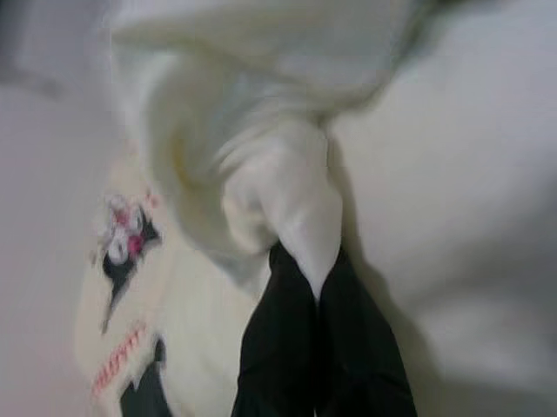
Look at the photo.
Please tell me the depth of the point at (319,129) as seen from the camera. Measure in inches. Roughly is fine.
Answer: around 4 in
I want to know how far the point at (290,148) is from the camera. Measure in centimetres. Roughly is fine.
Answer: around 9 cm
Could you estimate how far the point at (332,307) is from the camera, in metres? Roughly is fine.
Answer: around 0.07 m
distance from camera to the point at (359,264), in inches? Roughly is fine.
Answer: around 3 in
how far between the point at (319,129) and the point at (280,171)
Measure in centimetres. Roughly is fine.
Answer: around 2 cm
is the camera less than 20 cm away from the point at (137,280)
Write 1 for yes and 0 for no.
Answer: 0
